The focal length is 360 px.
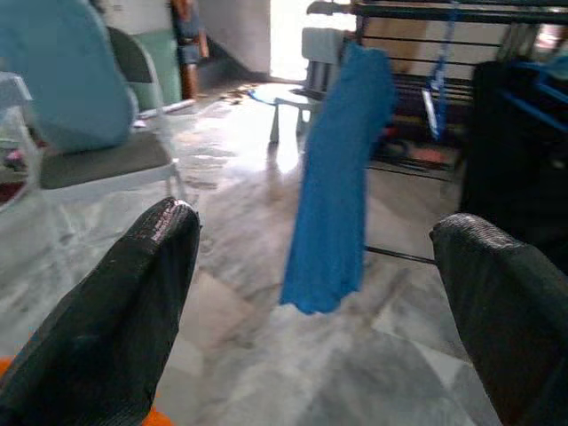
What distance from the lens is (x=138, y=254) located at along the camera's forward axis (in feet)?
0.228

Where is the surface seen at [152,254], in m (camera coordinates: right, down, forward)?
(-0.025, 0.009, 0.070)

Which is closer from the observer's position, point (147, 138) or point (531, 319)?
point (531, 319)

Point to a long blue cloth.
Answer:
[337, 173]

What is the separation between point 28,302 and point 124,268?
1236 millimetres

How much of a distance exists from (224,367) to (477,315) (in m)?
0.920

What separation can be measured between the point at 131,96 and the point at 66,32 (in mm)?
211

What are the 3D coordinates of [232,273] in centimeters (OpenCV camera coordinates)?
(-16.8, 21.5, 117.6)

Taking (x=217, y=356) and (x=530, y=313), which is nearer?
(x=530, y=313)

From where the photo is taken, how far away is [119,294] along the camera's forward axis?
62mm

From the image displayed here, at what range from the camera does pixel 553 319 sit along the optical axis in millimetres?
62

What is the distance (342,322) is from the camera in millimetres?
1031

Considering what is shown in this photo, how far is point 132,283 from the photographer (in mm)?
64

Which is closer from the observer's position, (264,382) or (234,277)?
(264,382)

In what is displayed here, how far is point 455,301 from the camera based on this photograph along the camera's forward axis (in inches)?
3.56

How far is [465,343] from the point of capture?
3.44 inches

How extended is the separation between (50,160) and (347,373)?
962 millimetres

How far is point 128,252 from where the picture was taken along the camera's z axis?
71mm
